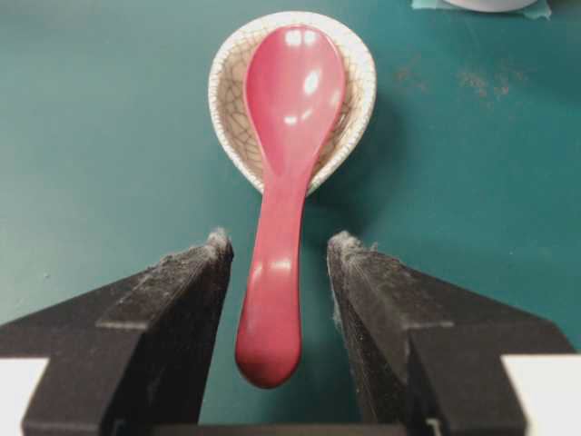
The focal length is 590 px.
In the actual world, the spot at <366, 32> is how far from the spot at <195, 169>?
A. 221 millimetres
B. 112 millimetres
B.

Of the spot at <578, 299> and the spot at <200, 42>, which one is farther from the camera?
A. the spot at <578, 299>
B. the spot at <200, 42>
B.

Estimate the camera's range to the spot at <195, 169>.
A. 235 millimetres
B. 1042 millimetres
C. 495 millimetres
A.

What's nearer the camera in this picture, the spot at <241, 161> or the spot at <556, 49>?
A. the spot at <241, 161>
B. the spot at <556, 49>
A.

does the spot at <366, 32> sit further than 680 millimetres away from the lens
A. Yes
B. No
B.

